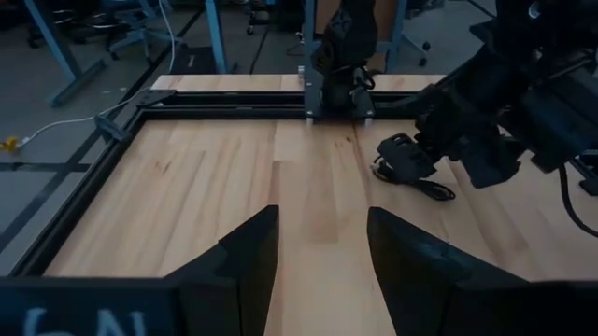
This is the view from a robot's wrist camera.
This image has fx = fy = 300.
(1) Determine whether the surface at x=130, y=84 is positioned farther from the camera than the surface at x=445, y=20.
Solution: Nope.
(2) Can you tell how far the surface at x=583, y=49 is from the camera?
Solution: 0.230 metres.
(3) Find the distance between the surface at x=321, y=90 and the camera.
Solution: 0.545 metres.
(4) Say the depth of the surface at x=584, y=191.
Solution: 0.434 metres.
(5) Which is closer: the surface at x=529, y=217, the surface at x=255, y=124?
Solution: The surface at x=529, y=217.
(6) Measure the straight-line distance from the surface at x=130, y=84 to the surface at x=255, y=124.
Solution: 2.530 metres.
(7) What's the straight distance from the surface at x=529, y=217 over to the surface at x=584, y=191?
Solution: 0.116 metres.
